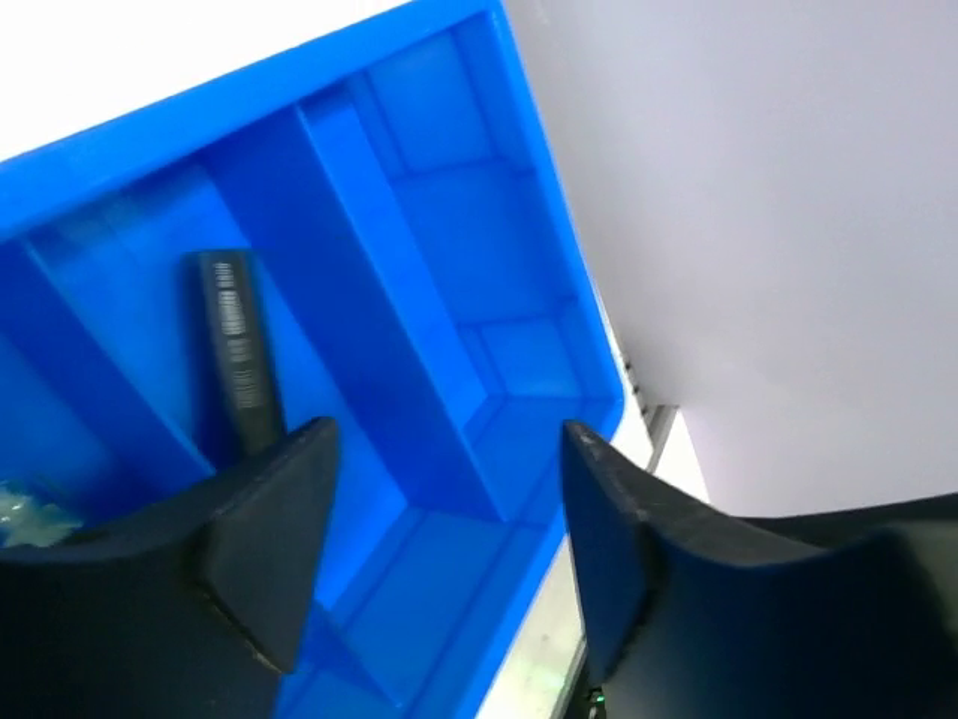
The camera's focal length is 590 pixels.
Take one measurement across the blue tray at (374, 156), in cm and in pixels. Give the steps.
Physical size ≈ 21.8 cm
Edges: (38, 485), (595, 311)
Apparent size = sqrt((595 - 38)^2 + (485 - 311)^2) = 584 px
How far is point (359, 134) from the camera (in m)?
0.262
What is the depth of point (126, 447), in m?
0.172
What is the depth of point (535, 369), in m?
0.304
